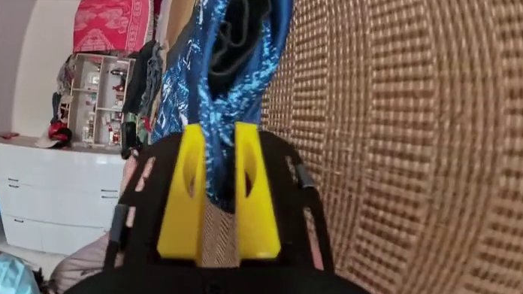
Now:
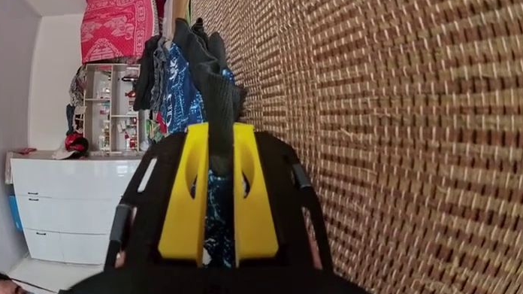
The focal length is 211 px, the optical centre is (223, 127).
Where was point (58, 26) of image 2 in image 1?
[52, 11]
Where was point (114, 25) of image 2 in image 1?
[109, 17]
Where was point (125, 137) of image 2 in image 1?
[109, 130]
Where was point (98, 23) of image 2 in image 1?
[93, 13]
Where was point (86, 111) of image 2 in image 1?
[72, 101]
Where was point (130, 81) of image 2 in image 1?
[119, 75]
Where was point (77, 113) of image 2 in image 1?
[63, 102]
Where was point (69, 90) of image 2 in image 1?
[57, 78]
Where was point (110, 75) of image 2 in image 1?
[100, 67]
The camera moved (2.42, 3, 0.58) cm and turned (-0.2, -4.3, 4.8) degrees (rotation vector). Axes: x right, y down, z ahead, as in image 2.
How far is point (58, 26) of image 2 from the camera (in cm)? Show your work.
In image 1: (52, 11)
Lens distortion: too large to triangulate
Estimated depth ≈ 296.7 cm
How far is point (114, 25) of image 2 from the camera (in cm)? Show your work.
In image 1: (109, 17)
Lens distortion: too large to triangulate
Estimated depth ≈ 274.6 cm
